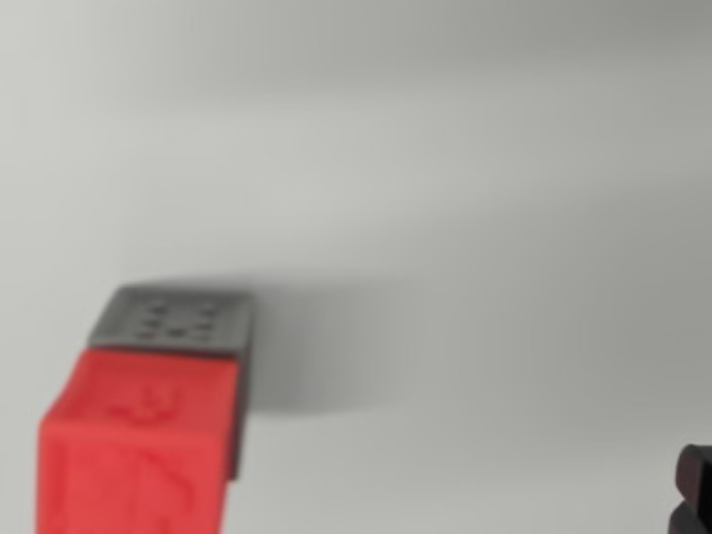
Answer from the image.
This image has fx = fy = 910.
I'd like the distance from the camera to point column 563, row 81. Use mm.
Maybe 345 mm.
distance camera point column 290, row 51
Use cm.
About 33.7 cm.
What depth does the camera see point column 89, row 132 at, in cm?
Maybe 34.3 cm.
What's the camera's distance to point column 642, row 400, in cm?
Roughly 38.8 cm.
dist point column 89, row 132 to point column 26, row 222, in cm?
Approximately 4.5 cm.
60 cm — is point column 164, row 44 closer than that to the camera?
Yes.
